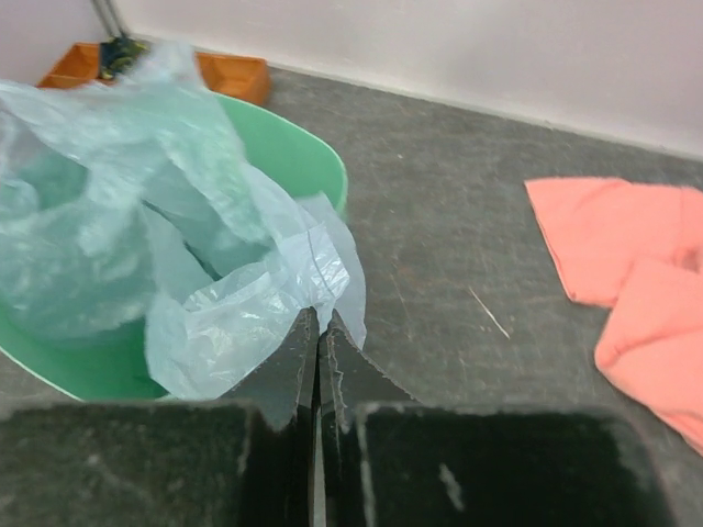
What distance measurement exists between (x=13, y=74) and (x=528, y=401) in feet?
2.914

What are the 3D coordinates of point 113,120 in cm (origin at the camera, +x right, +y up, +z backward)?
(-13.1, 7.9, -25.3)

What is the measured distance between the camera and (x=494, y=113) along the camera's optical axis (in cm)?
69.3

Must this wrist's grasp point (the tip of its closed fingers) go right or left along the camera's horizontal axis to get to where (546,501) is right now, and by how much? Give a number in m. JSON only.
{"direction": "right", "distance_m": 0.022}

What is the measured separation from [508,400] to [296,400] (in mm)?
437

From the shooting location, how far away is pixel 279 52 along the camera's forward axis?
2.580 ft

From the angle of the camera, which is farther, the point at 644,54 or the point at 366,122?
the point at 366,122

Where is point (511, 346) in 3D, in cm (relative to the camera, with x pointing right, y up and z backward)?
(16.4, -8.6, -49.9)

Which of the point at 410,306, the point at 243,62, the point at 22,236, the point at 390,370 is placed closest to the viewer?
the point at 22,236

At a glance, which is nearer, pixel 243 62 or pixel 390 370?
pixel 390 370

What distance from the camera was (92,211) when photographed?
258 mm

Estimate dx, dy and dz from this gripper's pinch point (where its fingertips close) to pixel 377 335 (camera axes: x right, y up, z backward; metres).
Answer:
(0.037, -0.060, -0.362)

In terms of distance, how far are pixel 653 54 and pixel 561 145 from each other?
0.450 ft

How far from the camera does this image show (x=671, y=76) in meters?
0.591

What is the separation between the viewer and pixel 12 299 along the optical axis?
0.255 m

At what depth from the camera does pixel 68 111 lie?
0.261 metres

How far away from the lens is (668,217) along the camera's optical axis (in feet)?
1.831

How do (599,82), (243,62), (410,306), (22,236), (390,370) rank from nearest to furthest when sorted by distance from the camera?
1. (22,236)
2. (390,370)
3. (410,306)
4. (599,82)
5. (243,62)

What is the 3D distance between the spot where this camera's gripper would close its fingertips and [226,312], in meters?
0.036

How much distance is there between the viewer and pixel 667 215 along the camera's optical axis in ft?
1.834

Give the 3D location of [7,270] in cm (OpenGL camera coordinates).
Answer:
(-19.2, -0.4, -25.2)

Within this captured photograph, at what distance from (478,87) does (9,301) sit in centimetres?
64.3

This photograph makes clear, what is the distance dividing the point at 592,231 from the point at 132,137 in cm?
51.0

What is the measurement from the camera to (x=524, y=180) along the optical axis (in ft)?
2.039

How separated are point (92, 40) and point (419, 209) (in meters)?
0.711

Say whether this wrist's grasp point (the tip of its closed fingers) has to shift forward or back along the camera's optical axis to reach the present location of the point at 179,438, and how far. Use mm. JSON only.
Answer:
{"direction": "back", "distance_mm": 118}

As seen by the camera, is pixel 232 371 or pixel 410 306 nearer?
pixel 232 371
